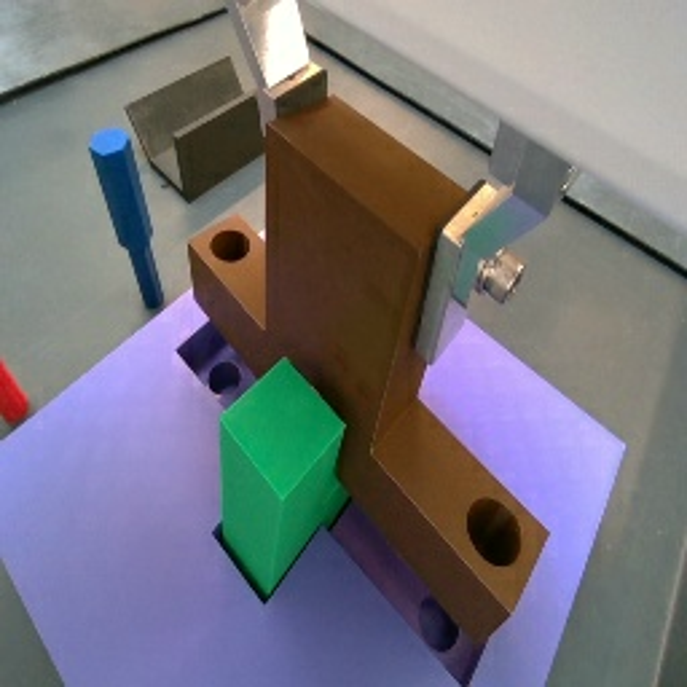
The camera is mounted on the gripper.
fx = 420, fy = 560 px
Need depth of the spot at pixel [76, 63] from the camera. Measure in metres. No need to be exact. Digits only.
0.47
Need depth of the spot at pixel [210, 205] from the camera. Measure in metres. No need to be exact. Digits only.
0.38
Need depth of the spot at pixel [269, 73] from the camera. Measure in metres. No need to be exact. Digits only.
0.13
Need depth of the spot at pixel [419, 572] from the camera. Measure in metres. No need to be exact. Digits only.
0.16
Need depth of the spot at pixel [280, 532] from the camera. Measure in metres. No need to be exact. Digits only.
0.14
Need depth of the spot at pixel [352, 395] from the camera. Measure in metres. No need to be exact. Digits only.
0.15
